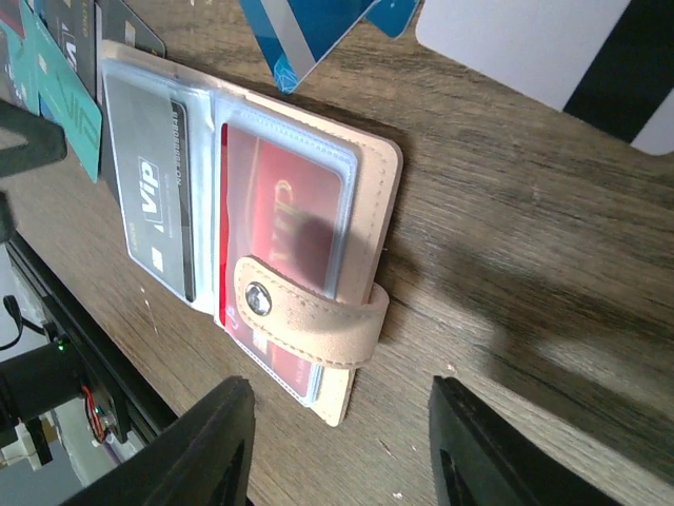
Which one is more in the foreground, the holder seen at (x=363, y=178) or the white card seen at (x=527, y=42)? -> The white card
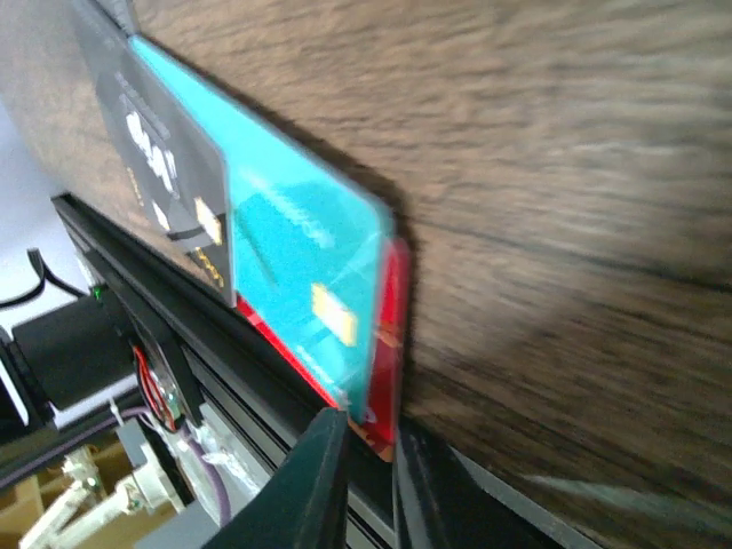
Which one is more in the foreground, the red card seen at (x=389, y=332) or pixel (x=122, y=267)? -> The red card seen at (x=389, y=332)
